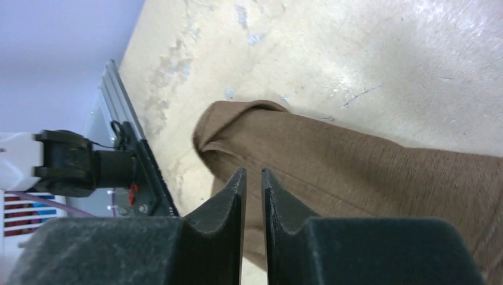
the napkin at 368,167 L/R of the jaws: right
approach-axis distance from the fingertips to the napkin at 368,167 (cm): 2.5
